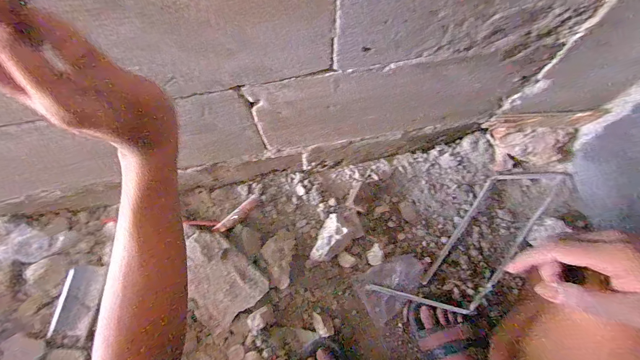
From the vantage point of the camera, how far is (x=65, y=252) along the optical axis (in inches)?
24.64

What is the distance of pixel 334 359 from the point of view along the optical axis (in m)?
0.561

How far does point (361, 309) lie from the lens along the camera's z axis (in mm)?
613

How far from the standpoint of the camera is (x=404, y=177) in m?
0.694

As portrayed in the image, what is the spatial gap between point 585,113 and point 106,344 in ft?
2.748

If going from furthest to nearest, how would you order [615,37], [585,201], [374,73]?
1. [585,201]
2. [615,37]
3. [374,73]

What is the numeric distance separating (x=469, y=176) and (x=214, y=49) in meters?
0.633

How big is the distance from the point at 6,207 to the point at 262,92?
2.021 ft

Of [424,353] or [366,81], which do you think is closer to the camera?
[366,81]

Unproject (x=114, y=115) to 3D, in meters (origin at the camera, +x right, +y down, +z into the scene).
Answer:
(-0.151, -0.048, 0.203)

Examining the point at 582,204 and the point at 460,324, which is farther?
the point at 582,204

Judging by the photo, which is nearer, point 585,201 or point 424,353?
point 424,353

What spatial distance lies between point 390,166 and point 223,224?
42.8 cm

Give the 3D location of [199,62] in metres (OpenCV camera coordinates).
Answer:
(-0.138, -0.135, 0.316)

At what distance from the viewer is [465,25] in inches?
13.36

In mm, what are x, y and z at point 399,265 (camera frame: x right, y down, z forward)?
(183, 197, 633)

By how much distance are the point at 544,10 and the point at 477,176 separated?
1.337ft

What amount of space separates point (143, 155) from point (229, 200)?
0.457 meters

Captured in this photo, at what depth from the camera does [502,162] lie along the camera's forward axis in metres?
0.669

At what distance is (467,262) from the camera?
619mm

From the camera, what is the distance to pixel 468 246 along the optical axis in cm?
63.2

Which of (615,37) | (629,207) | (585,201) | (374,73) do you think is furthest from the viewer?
(585,201)

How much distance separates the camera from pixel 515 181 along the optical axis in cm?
66.7
